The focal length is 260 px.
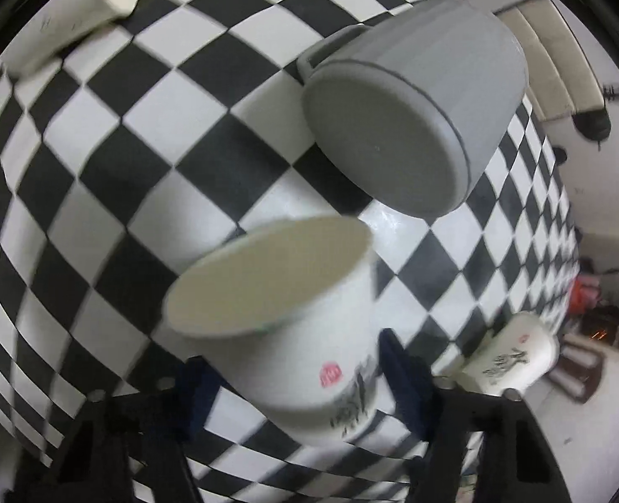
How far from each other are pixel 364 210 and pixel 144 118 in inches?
4.49

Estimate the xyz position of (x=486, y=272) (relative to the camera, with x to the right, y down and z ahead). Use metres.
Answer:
(0.135, 0.014, 0.162)

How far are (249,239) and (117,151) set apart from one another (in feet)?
0.247

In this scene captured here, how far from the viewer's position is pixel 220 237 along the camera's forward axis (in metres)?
0.105

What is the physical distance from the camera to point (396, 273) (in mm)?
134

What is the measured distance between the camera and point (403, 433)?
0.164m

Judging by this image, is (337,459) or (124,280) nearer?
(124,280)

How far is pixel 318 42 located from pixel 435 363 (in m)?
0.217

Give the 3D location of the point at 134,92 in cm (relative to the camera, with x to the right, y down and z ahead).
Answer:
(-8.0, -7.6, 8.1)

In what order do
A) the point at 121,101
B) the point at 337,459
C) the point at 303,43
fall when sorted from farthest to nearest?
the point at 337,459 → the point at 303,43 → the point at 121,101

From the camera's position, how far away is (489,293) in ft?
0.551

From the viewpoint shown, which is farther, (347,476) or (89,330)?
(347,476)

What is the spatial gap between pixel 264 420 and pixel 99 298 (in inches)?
4.35

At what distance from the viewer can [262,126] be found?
103mm

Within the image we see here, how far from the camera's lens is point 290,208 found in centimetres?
11.2

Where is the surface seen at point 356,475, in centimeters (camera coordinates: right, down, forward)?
(4.3, 19.7, 15.9)

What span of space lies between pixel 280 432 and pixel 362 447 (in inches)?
2.97

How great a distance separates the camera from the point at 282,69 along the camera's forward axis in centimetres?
10.1

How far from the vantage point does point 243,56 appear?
9.4cm

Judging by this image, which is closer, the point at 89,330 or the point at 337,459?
the point at 89,330

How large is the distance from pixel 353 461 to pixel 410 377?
0.471ft

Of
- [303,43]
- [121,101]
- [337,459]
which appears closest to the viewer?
[121,101]

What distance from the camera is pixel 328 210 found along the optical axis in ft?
0.385
